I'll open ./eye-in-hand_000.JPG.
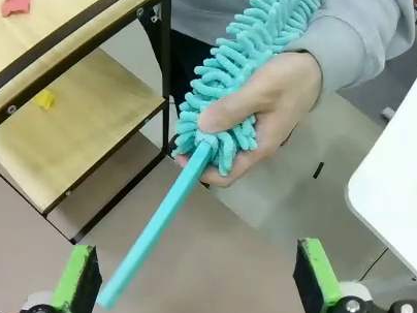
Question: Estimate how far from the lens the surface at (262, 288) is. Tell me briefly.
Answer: Maybe 530 mm.

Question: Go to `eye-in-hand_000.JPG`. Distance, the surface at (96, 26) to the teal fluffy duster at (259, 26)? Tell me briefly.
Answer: I get 137 mm.

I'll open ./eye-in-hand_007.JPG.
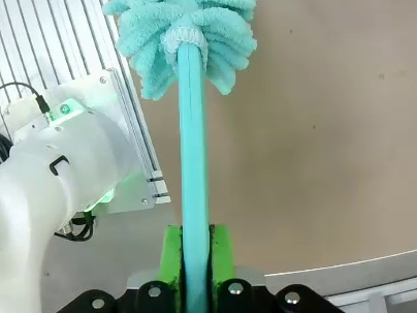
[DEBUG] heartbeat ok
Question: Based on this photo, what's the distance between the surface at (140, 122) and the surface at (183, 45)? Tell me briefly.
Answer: I'd say 434 mm.

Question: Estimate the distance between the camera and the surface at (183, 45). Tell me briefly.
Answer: It's about 139 mm away.

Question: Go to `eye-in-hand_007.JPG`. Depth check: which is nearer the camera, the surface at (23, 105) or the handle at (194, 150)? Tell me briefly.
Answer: Should be the handle at (194, 150).

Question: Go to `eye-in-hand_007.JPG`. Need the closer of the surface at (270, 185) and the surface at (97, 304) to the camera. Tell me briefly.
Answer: I'd say the surface at (97, 304).

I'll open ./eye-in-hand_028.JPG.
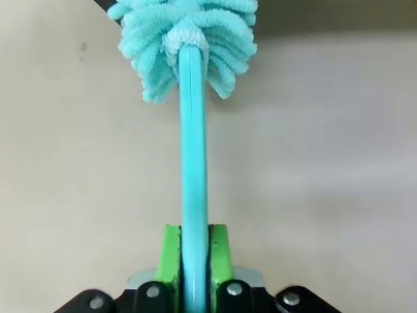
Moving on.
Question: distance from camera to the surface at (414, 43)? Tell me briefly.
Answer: 233 mm or so.

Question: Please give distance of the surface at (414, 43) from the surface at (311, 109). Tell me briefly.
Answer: The distance is about 93 mm.

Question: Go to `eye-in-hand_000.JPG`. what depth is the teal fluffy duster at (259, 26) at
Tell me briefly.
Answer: It's 304 mm away.

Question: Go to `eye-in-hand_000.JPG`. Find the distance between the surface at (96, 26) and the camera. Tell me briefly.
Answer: The camera is 260 mm from the surface at (96, 26).

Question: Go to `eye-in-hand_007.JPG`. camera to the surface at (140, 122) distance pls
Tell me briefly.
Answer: The surface at (140, 122) sits about 563 mm away.

